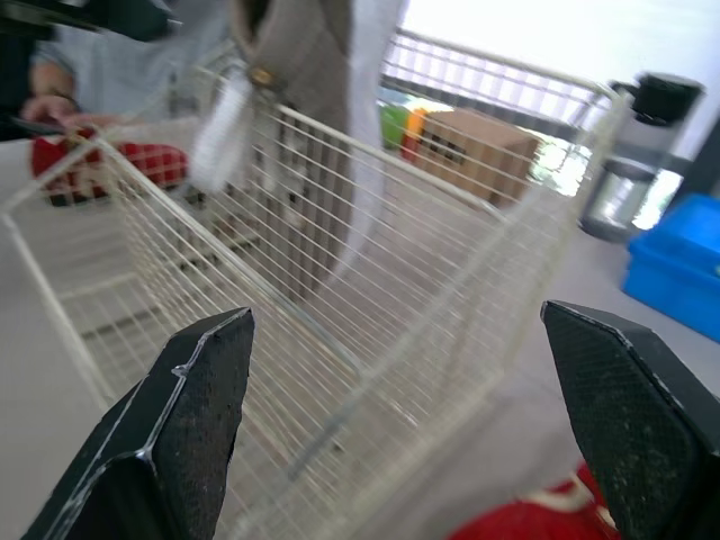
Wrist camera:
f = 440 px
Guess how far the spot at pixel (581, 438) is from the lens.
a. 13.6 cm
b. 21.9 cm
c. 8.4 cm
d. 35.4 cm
c
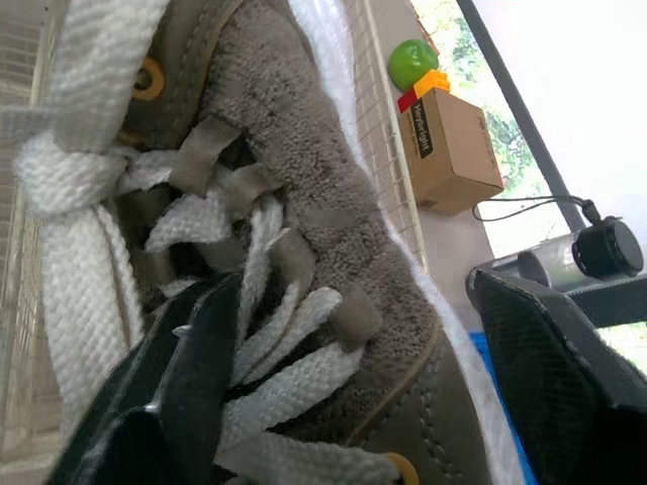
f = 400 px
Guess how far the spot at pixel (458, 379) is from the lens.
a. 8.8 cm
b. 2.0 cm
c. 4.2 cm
a
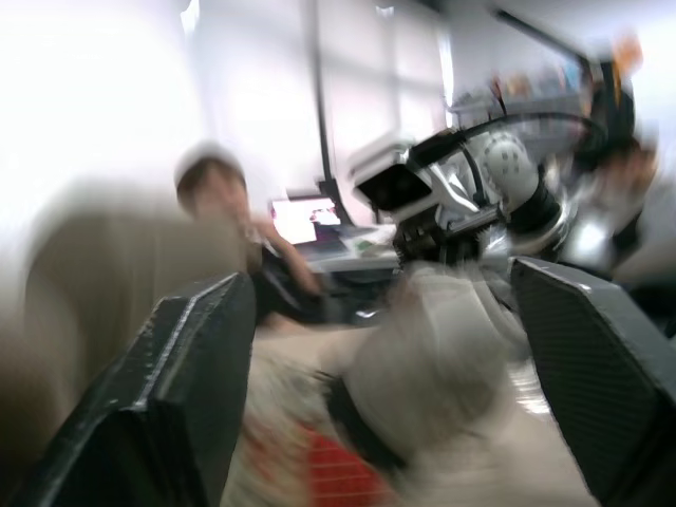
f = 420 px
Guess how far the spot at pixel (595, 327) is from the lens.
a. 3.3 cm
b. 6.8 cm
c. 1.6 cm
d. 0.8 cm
b
